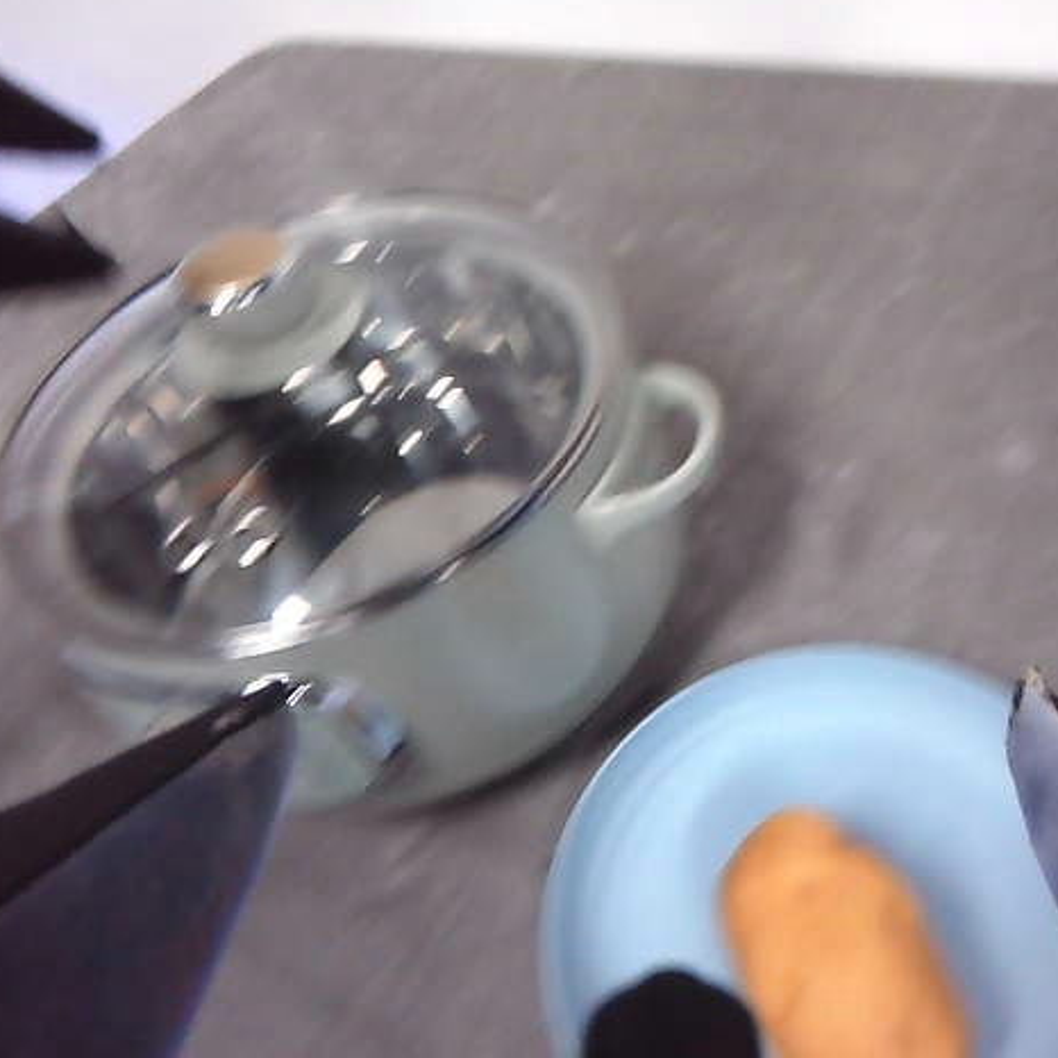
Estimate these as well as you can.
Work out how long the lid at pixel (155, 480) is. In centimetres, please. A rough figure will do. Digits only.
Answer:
22
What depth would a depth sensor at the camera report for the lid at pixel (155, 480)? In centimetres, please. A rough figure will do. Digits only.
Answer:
43
